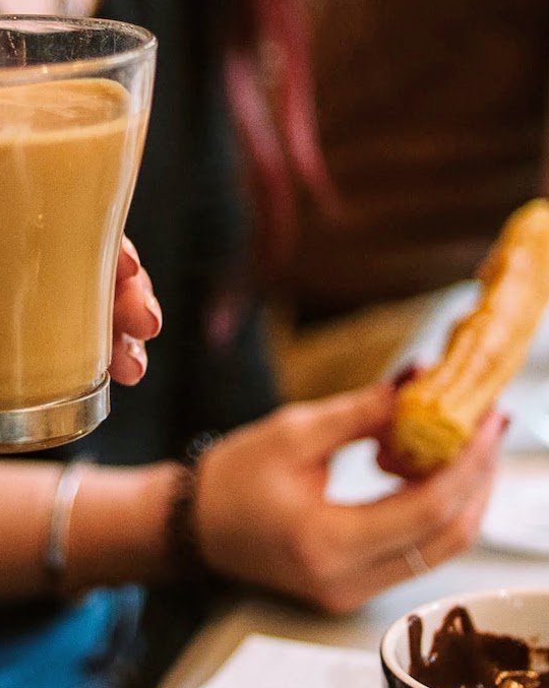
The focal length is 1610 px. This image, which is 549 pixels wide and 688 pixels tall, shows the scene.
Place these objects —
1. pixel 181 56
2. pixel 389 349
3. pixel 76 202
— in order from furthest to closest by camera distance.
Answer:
pixel 389 349 > pixel 181 56 > pixel 76 202

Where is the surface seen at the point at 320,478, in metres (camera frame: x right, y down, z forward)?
(0.02, 0.07, 0.83)

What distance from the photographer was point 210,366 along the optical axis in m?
1.33

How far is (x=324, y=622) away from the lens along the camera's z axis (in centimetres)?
79

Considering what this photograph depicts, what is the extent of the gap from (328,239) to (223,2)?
1.79ft

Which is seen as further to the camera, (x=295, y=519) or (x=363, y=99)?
(x=363, y=99)

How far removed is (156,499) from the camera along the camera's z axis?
2.95 feet

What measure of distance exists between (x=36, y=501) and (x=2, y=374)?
0.45m

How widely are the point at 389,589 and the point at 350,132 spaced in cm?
104

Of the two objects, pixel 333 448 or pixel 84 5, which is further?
pixel 84 5

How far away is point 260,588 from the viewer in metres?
0.82

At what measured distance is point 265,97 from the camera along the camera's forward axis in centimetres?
141

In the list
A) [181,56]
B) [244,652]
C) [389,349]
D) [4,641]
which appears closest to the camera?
[244,652]

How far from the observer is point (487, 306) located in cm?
84

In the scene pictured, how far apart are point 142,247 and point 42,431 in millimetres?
714

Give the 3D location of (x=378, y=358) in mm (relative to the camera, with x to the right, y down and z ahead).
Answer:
(98, 13, 1528)

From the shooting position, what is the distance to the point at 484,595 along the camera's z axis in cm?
60

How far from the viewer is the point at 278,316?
210cm

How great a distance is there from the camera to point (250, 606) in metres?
0.81

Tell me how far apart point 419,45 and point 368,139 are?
0.12 metres

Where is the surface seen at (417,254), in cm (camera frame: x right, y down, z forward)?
(16, -10, 175)

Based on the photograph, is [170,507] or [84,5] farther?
[84,5]

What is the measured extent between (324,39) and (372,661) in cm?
121
